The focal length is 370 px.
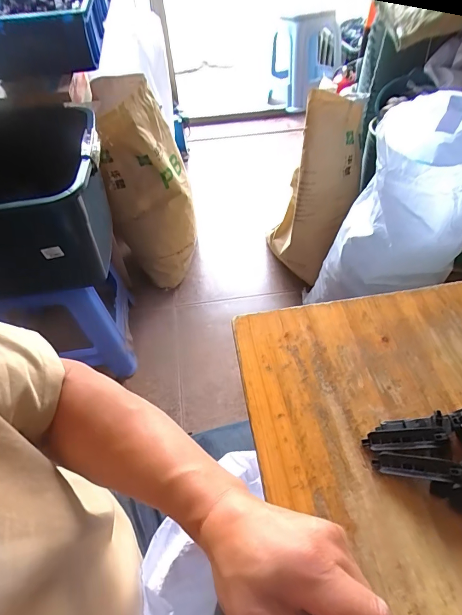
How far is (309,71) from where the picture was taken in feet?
6.470

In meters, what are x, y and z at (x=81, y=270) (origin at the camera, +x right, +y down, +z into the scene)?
(-0.371, -0.093, 0.908)

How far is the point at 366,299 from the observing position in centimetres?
46.7

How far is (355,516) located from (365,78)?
1409mm

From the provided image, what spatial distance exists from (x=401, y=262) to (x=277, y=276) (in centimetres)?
68.4

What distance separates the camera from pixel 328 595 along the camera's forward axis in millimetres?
187

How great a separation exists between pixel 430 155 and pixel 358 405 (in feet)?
2.855

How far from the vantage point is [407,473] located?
0.330m

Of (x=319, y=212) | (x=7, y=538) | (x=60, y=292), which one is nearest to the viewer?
(x=7, y=538)

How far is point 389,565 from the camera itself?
0.301m

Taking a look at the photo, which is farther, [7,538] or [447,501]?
[447,501]

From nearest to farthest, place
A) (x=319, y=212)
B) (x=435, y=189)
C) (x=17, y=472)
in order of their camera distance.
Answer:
(x=17, y=472)
(x=435, y=189)
(x=319, y=212)

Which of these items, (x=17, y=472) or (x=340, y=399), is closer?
(x=17, y=472)

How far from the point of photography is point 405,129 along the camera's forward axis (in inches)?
32.98

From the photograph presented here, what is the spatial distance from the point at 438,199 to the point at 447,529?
626 mm

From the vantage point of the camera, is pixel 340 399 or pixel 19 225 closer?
pixel 340 399

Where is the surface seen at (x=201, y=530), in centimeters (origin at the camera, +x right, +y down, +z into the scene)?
(-2.0, 15.2, 24.8)

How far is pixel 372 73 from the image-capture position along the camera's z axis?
120.8cm

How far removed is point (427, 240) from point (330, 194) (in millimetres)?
475

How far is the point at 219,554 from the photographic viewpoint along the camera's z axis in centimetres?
22.6

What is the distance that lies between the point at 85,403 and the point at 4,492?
3.53 inches

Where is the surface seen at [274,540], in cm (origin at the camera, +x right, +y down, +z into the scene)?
(2.5, 13.5, 21.2)

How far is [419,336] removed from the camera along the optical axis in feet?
1.412
